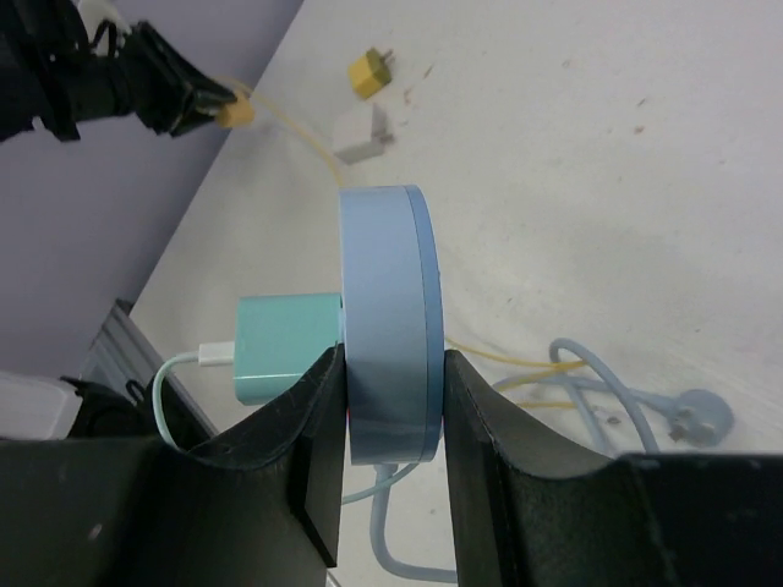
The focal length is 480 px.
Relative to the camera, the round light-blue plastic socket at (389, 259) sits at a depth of 13.3 cm.
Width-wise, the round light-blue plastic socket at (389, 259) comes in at 2.6 cm.
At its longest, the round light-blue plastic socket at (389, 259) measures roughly 8.2 cm.
